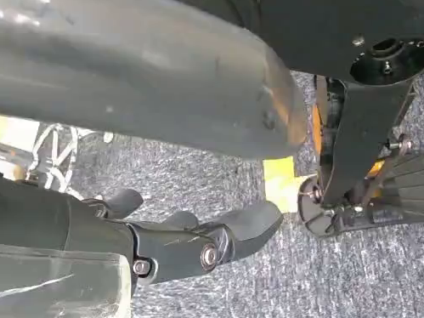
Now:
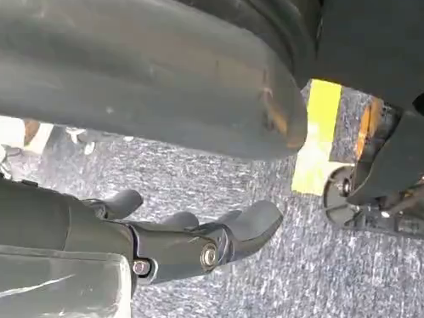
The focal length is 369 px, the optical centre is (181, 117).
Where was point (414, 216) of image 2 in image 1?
[383, 204]
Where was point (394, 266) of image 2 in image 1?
[382, 259]
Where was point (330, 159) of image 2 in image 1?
[296, 175]
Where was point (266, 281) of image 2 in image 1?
[267, 314]
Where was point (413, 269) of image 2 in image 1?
[399, 255]
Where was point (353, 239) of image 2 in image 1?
[337, 244]
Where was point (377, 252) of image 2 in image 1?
[362, 250]
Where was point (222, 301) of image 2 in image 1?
out of view
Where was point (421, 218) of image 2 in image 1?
[390, 203]
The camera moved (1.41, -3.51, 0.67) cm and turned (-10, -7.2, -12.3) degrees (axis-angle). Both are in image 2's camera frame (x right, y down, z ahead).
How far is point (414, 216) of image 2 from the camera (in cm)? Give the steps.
Same point in image 1: (383, 204)
Lens distortion: small
Corrected for the turn = (383, 204) rotated by (10, 7.2, 12.3) degrees = (421, 190)
Disparity in y = 190 - 216 = -26 px
Pixels from centre = 190 - 117 = 73 px
Depth = (focal length * move down - pixels from centre * move ahead) / disparity = (369 * (-3.51) - 73 * 0.67) / (-26) = (-1295.19 - 48.91) / (-26) = -1344.1 / (-26) = 51.7 cm
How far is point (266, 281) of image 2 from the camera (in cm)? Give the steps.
Same point in image 1: (267, 314)
Lens distortion: small
Corrected for the turn = (267, 314) rotated by (10, 7.2, 12.3) degrees = (273, 260)
Disparity in y = 260 - 281 = -21 px
Pixels from centre = 260 - 117 = 143 px
Depth = (focal length * move down - pixels from centre * move ahead) / disparity = (369 * (-3.51) - 143 * 0.67) / (-21) = (-1295.19 - 95.81) / (-21) = -1391 / (-21) = 66.2 cm
